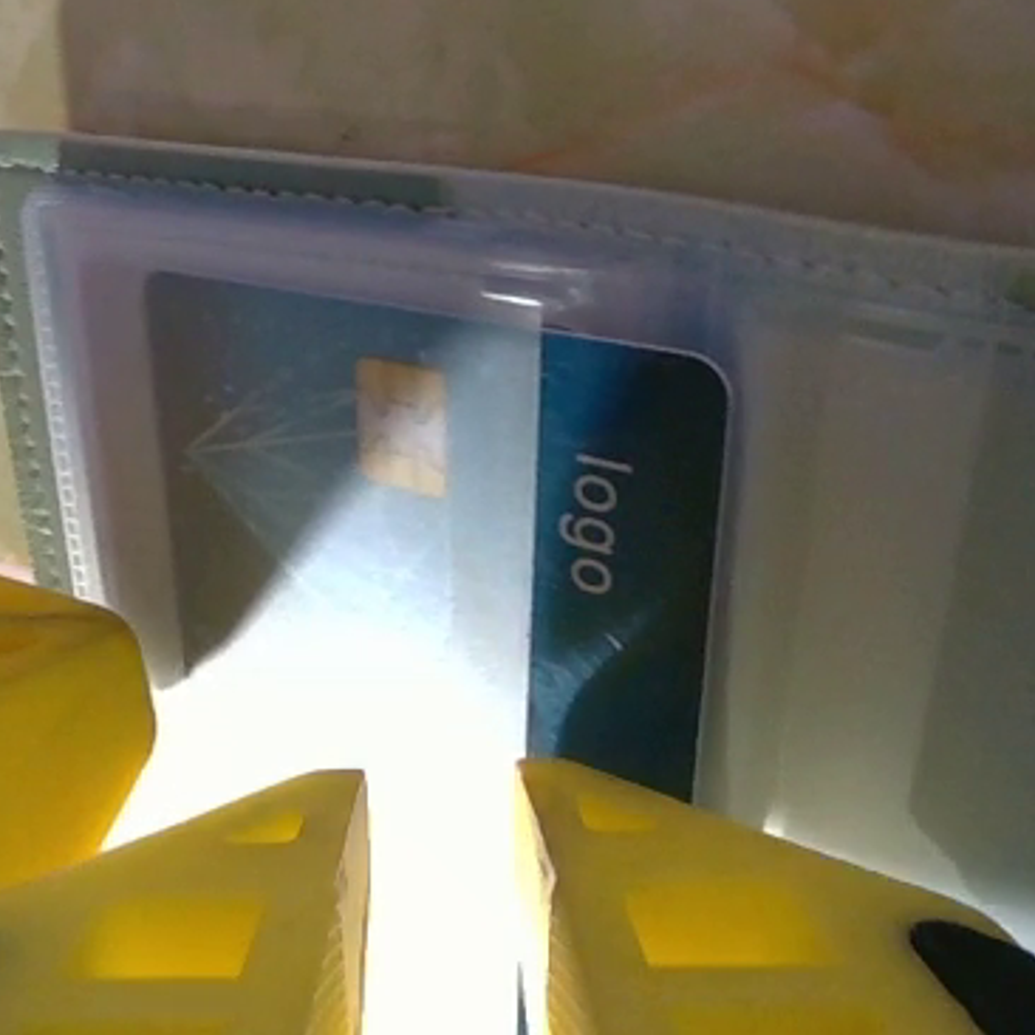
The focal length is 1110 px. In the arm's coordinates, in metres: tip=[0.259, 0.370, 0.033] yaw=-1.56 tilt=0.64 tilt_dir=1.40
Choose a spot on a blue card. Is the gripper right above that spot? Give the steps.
Blue card: at (626, 555)
Going straight down, the gripper lands at: (505, 755)
Offset right in the image ~ 0.011 m
Offset up in the image ~ 0.024 m
Image right, in the arm's axes = (cos(yaw), sin(yaw)) = (cos(-1.56), sin(-1.56)) = (0.011, -1.000)
Image up, in the arm's axes = (-sin(yaw), cos(yaw)) = (1.000, 0.011)
Move = offset right * image right + offset up * image up = 0.011 * (0.011, -1.000) + 0.024 * (1.000, 0.011) = (0.024, -0.011) m
Target = tip + move = (0.259, 0.370) + (0.024, -0.011) = (0.283, 0.359) m
Length of the move = sqrt(0.024**2 + (-0.011)**2) = 0.026 m
Lined up (within 0.02 m)? 0.026 >= 0.02, so no
